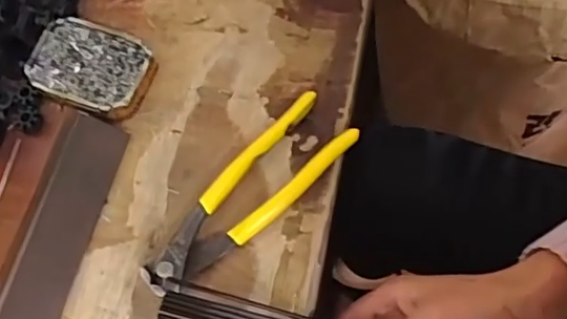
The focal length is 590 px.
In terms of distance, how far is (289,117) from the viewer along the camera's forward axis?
40.1cm

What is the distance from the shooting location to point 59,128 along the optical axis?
432mm

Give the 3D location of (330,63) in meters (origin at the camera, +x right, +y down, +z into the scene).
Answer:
(0.034, -0.070, 0.427)

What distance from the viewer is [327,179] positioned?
0.396m

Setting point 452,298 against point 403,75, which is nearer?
point 452,298

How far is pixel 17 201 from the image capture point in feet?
1.360

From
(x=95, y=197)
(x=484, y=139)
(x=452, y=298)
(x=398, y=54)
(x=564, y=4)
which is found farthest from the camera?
(x=398, y=54)

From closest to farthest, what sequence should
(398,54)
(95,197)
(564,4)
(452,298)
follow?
(452,298) < (95,197) < (564,4) < (398,54)

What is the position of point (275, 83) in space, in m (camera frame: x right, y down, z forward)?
(-0.006, -0.055, 0.426)

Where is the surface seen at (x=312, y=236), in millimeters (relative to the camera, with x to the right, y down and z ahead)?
(19, 51, 386)

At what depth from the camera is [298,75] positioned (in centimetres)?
42.6

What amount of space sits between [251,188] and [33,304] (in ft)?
0.524

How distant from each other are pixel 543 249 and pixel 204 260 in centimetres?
22.4

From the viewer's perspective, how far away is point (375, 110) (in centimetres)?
92.8

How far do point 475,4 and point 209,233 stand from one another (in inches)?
15.33

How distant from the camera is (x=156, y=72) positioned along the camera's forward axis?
44.0cm

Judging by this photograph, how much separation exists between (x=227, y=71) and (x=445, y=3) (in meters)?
0.312

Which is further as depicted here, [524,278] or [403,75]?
[403,75]

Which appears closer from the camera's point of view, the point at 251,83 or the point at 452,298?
the point at 452,298

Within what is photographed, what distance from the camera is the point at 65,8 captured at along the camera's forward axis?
0.449m

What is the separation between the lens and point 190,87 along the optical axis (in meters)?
0.431

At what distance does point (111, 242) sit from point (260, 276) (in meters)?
0.105

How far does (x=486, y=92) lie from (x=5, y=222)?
1.777 feet
